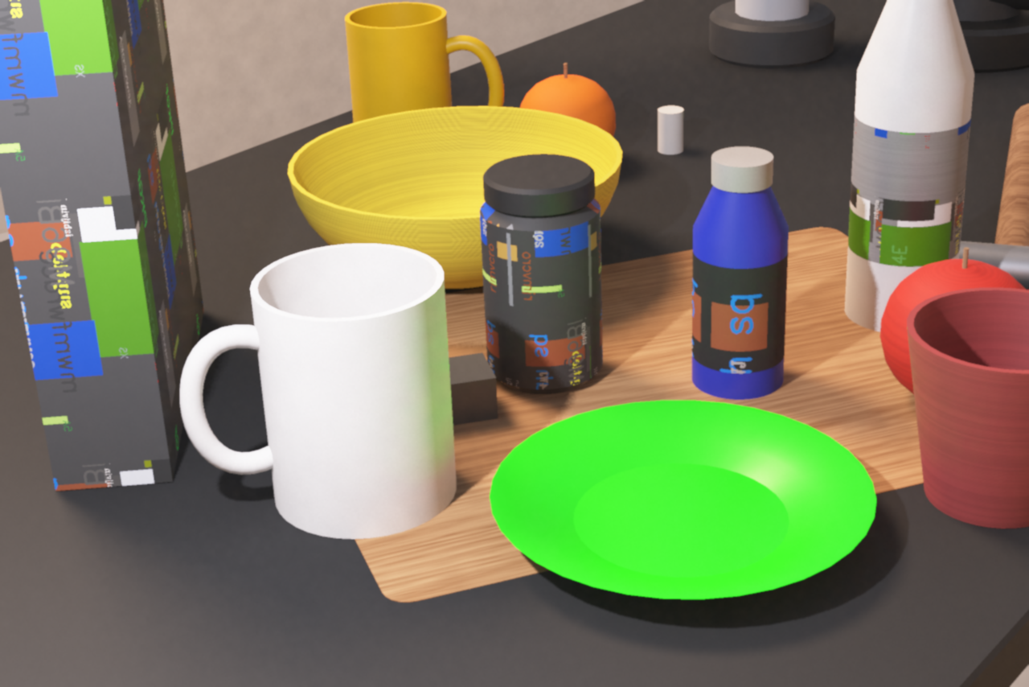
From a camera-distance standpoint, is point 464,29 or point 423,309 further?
point 464,29

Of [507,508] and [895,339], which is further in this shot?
[895,339]

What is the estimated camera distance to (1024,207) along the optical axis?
100.2cm

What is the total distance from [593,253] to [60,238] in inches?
10.25

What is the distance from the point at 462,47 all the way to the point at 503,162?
29.3 cm

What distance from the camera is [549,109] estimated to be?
113.2 cm

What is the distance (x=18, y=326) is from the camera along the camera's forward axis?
0.96 m

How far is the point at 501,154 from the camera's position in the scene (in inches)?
42.74

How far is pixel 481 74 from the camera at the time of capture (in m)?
1.38

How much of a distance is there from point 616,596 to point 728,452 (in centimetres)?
11.9

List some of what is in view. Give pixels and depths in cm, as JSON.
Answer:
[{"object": "cap", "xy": [670, 129], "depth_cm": 117.8}, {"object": "mug", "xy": [343, 389], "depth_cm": 71.1}]

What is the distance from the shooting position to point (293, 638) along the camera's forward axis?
678 mm

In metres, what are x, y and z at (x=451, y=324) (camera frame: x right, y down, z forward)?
(-0.036, -0.011, 0.943)

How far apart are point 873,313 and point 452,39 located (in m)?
0.37

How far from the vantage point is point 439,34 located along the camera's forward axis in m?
1.11

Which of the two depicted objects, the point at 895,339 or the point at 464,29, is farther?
the point at 464,29

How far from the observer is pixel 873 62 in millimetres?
863

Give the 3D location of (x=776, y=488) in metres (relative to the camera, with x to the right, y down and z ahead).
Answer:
(0.119, 0.066, 0.759)
